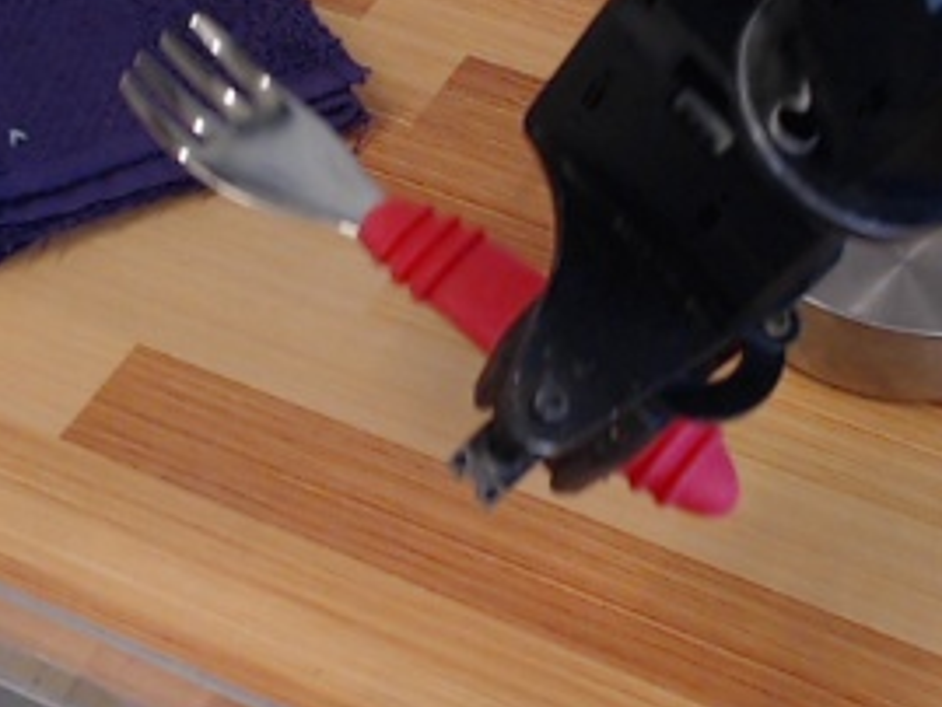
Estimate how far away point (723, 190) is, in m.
0.301
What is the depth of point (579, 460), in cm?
35.2
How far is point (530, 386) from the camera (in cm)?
30.6
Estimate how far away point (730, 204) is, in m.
0.302
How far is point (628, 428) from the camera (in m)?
0.329
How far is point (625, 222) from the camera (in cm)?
32.2
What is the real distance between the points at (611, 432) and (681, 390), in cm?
1.3
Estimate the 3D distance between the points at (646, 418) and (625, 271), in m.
0.024
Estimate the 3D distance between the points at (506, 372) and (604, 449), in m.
0.021
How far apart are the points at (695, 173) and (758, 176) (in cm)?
1.2
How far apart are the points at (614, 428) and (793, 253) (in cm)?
4.9
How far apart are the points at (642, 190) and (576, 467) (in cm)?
5.8
